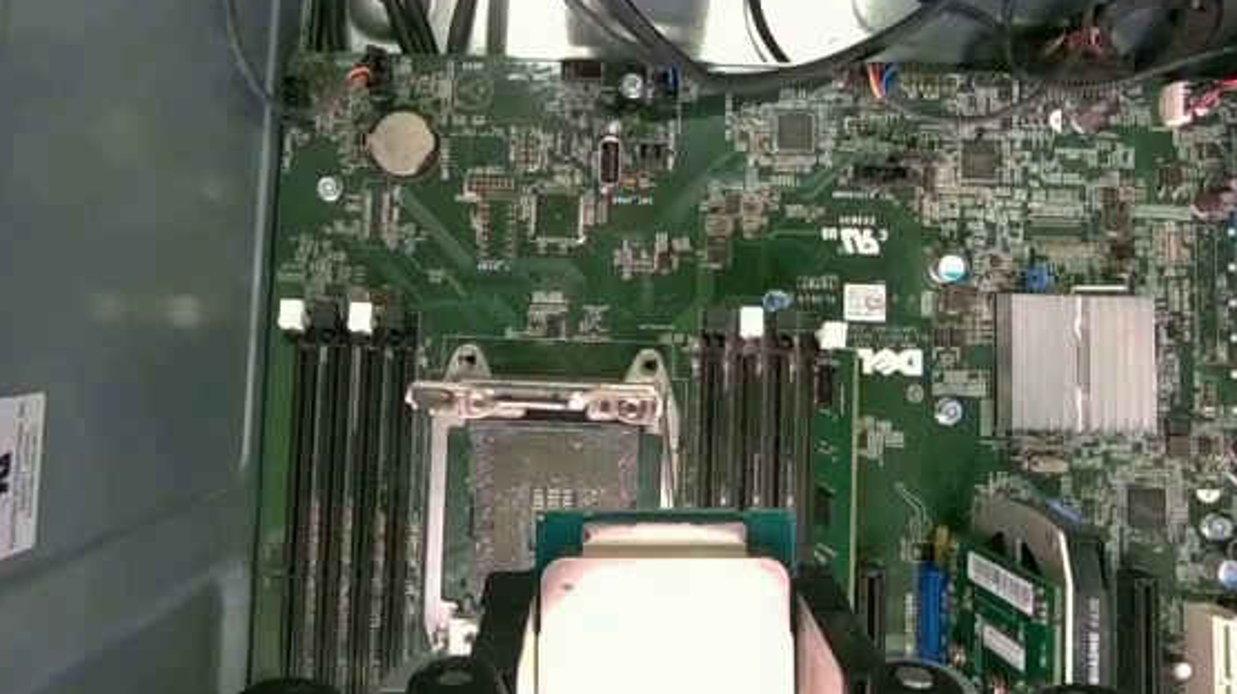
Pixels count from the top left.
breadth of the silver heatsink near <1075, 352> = 4.8 cm.
